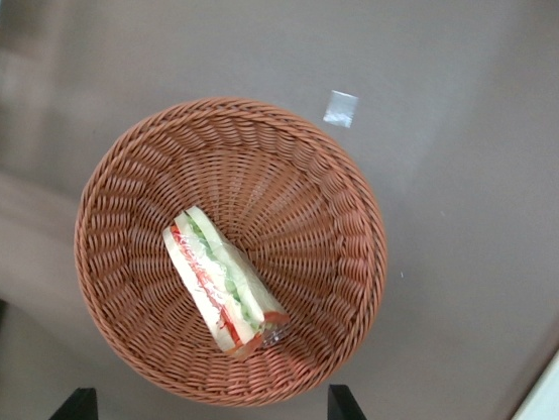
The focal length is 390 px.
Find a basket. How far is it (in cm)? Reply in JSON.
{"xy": [130, 172], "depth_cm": 37.6}
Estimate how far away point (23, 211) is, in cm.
43.9
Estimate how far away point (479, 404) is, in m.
0.416
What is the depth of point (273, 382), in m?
0.389
